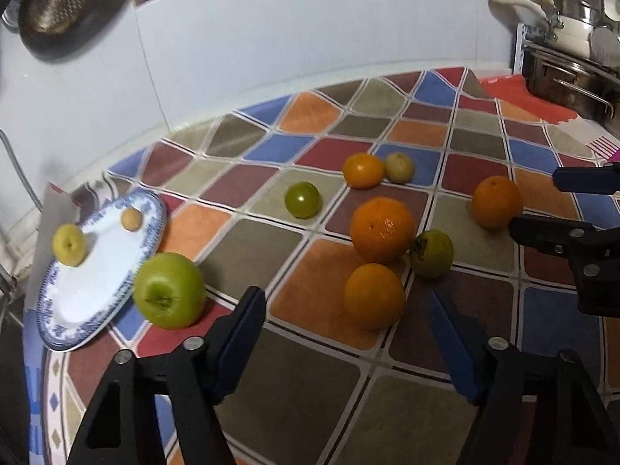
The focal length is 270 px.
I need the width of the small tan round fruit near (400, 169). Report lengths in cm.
2.6 cm
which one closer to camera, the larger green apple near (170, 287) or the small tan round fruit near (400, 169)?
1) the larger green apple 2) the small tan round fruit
1
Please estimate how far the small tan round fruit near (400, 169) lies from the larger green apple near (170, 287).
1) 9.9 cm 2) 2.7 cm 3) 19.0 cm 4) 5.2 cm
3
